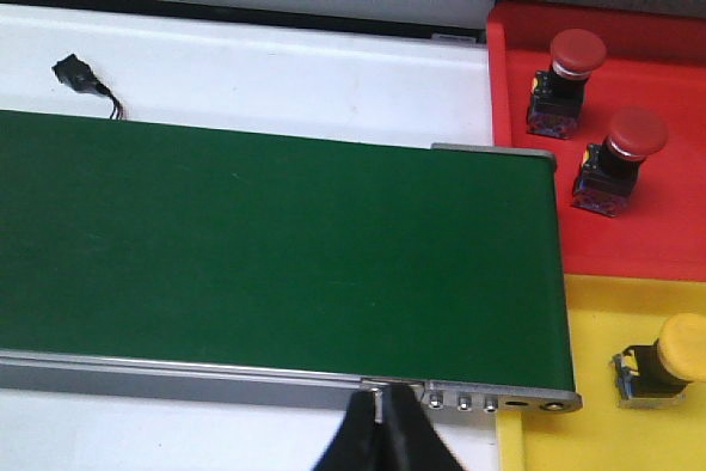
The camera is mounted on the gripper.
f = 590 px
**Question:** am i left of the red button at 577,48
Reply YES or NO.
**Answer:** YES

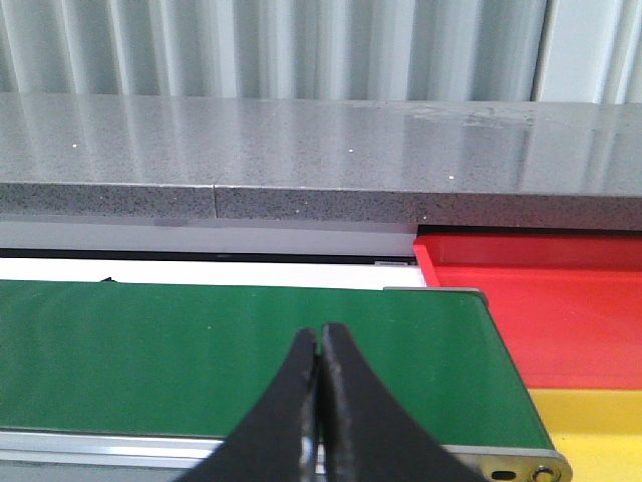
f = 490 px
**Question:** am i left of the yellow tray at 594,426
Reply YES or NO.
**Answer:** YES

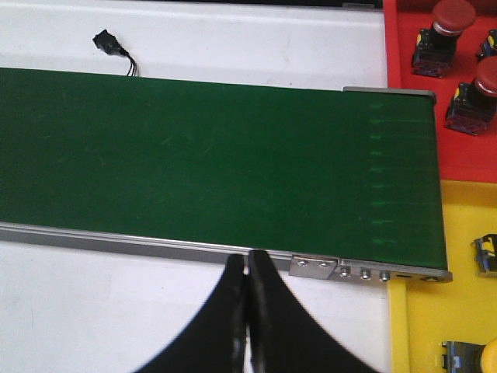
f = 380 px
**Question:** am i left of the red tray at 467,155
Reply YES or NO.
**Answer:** YES

